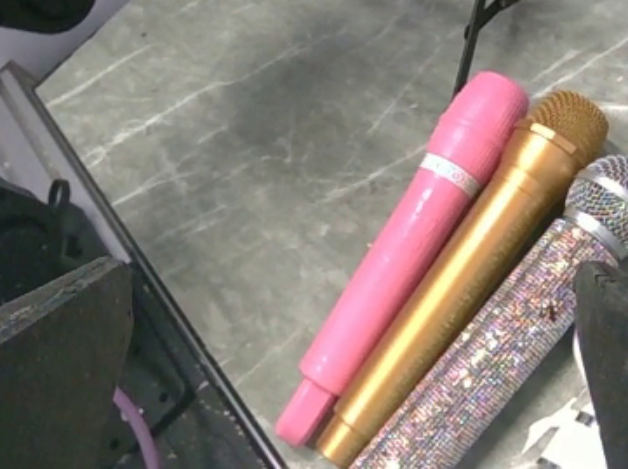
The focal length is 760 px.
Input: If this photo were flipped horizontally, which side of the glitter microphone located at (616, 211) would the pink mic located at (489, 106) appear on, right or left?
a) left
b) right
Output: b
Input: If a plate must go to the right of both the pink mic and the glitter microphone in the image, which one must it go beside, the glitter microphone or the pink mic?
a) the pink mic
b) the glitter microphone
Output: b
